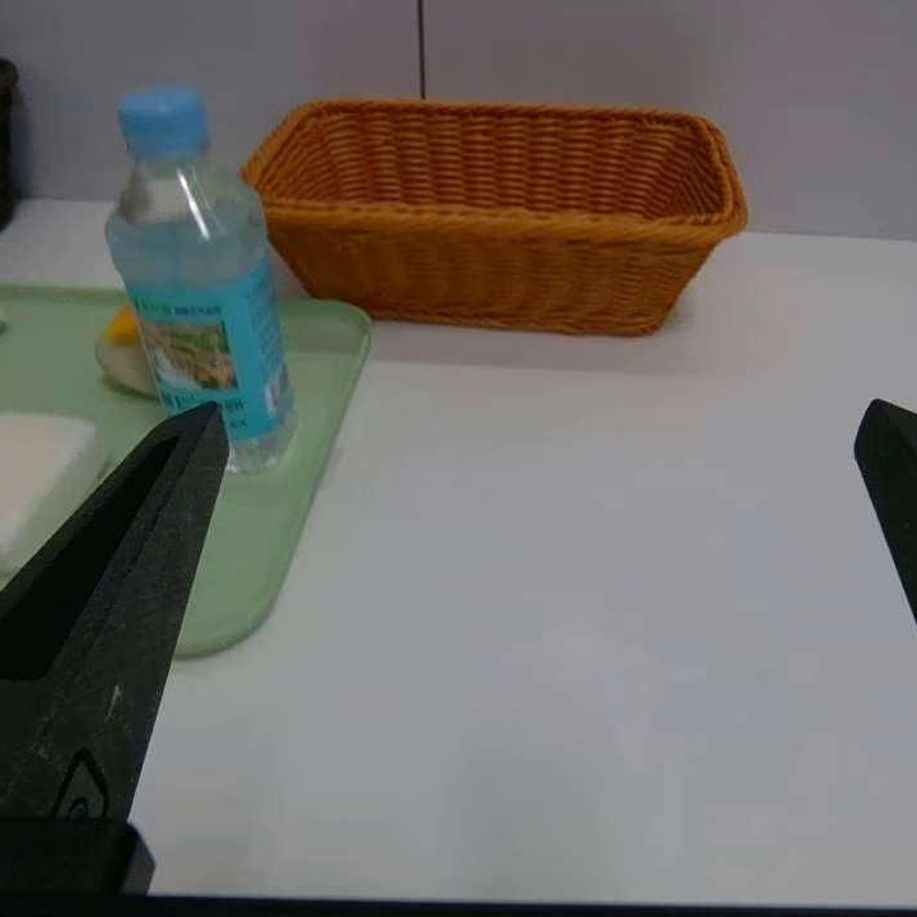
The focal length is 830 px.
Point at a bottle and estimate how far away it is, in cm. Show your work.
Position in the image: (186, 231)
Edge pixels: (127, 292), (269, 269)
Size in the image = √((269 − 127)² + (292 − 269)²) = 144 px
Real size ≈ 5.9 cm
Distance from the camera = focal length × real size ÷ size in the image = 830 × 5.9 ÷ 144 = 34.0 cm
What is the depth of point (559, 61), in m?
0.569
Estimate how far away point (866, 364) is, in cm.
49.1
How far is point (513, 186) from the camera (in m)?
0.599
